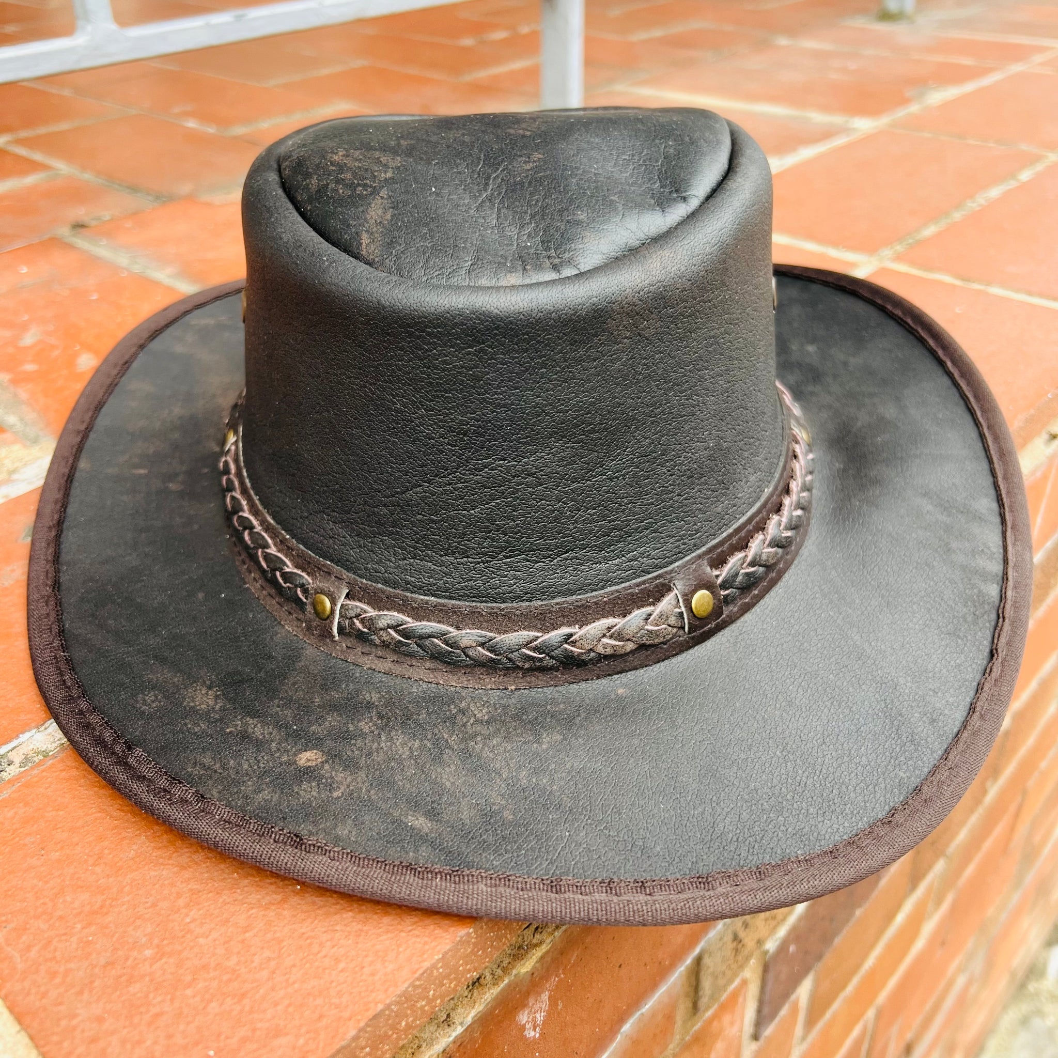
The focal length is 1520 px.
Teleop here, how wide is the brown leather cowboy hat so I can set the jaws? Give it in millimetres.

294 mm

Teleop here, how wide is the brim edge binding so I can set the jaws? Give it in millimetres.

272 mm

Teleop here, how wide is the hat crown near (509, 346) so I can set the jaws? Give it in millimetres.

153 mm

